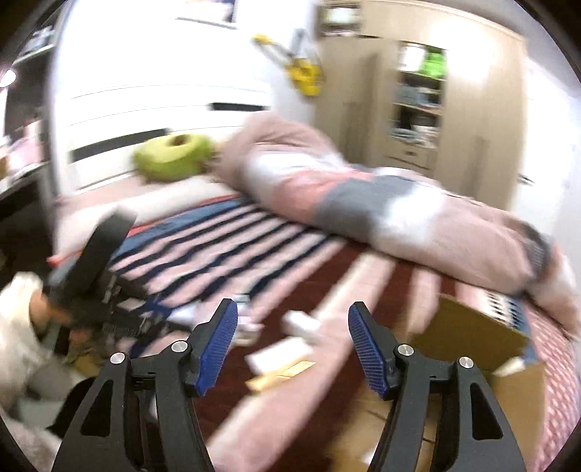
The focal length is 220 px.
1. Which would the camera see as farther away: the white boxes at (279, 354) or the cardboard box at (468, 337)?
The white boxes.
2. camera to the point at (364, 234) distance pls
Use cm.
That's 58.9 centimeters.
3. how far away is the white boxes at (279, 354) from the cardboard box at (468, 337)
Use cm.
That's roughly 24.9 centimeters.
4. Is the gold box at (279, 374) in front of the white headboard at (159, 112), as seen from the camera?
yep
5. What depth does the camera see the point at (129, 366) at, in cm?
The camera is 6.0 centimeters from the point at (129, 366).
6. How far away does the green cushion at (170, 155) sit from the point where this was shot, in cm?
Somewhere near 70.4 centimeters.
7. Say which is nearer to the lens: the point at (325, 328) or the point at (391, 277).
Should be the point at (325, 328).
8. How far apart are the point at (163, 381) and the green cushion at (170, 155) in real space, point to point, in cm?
Around 85.7 centimeters.
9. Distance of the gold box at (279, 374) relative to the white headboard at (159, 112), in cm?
Just about 120.2 centimeters.
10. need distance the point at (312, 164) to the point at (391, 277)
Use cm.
My estimate is 55.3 centimeters.
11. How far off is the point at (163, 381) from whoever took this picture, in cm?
The depth is 5.7 centimeters.
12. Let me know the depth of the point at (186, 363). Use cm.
Maybe 7.1 centimeters.
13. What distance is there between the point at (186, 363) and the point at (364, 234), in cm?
Best guess: 57.8 centimeters.
